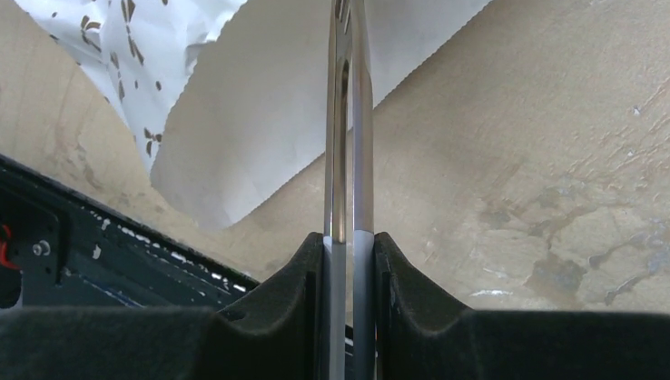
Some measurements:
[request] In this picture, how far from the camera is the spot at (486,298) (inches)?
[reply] 8.6
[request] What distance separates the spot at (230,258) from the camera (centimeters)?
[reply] 28.5
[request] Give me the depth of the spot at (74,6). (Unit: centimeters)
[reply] 18.0
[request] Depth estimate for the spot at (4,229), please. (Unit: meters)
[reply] 0.354
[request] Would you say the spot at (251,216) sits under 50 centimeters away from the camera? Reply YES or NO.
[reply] YES.
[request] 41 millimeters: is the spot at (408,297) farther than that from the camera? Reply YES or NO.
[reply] YES.
